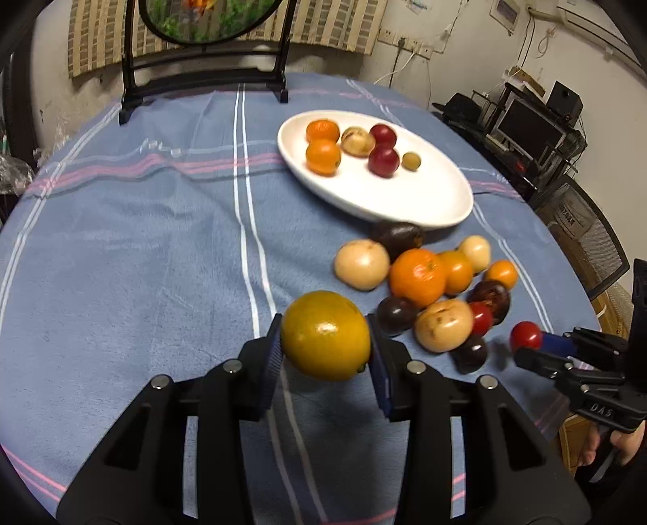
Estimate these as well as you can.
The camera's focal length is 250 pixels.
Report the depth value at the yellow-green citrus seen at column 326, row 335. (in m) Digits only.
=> 0.089
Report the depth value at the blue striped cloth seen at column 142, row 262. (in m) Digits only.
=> 0.159
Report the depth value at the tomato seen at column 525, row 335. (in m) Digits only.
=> 0.136
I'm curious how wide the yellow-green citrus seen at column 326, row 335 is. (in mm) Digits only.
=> 37
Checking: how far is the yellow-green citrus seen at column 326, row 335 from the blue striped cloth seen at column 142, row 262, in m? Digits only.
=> 0.162
